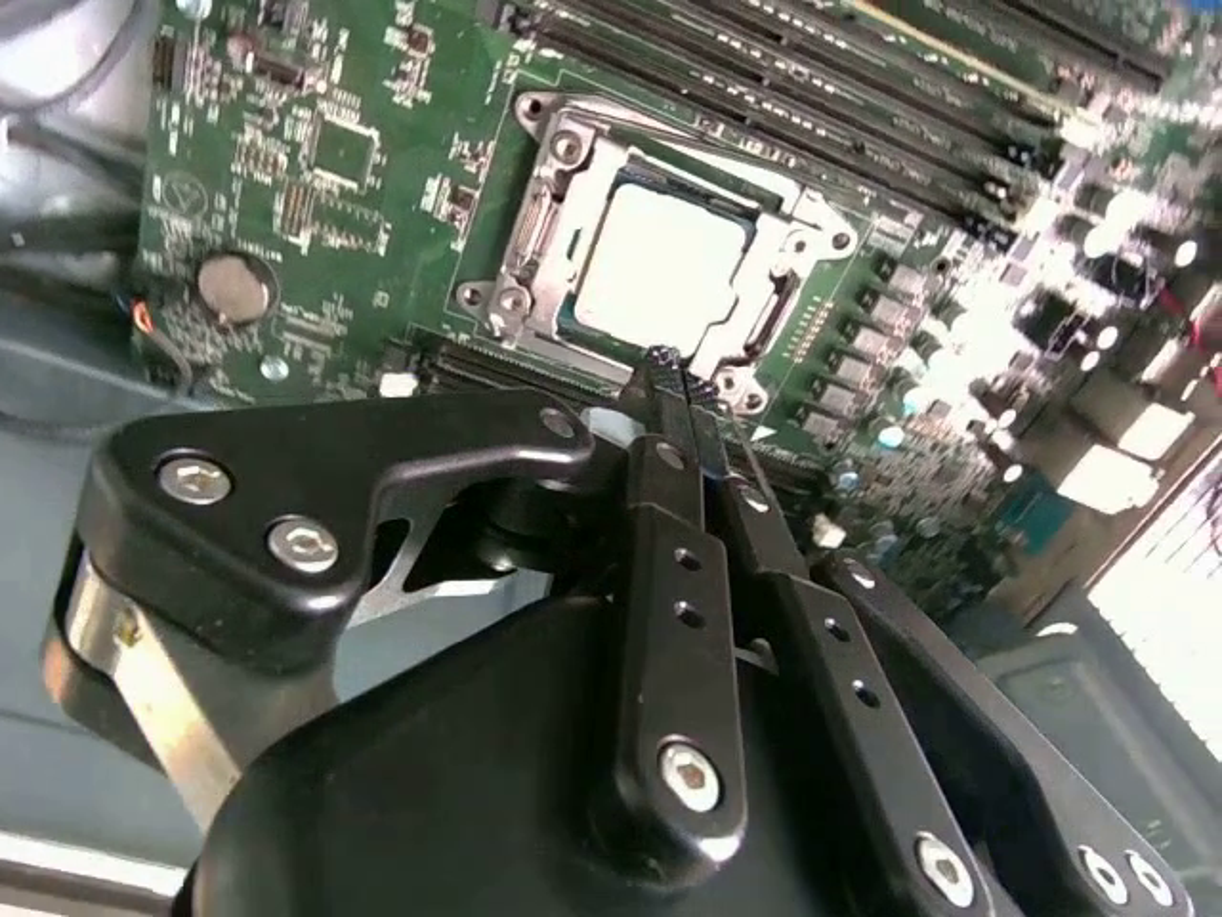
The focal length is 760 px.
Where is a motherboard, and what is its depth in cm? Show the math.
Pixel: (902, 220)
Opposite edges: (149, 306), (1200, 306)
Span in the image = 1200 - 149 = 1051 px
Real span ≈ 30.2 cm
Distance = focal length × real span / span in the image = 760 × 30.2 / 1051 = 21.8 cm
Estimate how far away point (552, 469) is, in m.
0.11
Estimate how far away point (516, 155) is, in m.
0.21
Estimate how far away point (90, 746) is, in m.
0.14
